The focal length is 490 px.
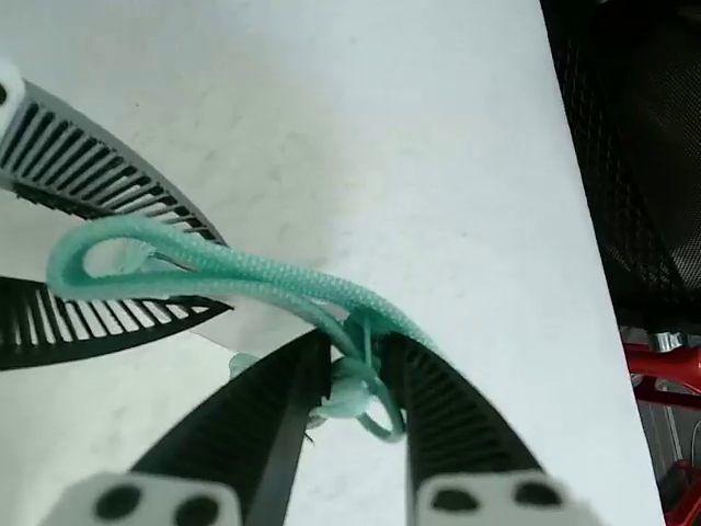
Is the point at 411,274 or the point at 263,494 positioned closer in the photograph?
the point at 263,494

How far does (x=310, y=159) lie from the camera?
1.003ft

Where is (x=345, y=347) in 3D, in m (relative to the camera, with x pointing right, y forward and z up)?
(-0.004, 0.132, -0.023)

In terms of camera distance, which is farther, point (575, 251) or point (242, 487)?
point (575, 251)

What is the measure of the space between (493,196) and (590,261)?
0.107 meters

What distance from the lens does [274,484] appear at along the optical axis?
0.090 m

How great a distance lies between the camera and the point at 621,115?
43.4 cm

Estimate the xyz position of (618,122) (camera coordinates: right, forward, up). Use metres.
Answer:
(0.224, 0.434, 0.123)

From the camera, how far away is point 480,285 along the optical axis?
360 mm

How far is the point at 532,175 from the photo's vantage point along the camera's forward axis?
368 mm

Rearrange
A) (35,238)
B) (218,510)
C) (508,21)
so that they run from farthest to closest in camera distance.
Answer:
(508,21) > (35,238) > (218,510)

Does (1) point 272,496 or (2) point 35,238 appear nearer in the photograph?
(1) point 272,496

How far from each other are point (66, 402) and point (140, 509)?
23.3 centimetres

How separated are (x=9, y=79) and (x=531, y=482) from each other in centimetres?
11.4

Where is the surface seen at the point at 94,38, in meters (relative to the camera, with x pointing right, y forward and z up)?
(-0.139, 0.258, 0.117)

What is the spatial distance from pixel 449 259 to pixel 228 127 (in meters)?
0.170

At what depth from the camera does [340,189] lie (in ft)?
1.031

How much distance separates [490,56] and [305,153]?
0.153 m

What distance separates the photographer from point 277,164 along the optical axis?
0.979ft

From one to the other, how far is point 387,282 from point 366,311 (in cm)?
19.9

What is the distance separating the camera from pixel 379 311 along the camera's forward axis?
5.23 inches

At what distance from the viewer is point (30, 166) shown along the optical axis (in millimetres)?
98

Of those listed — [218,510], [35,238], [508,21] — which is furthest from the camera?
[508,21]
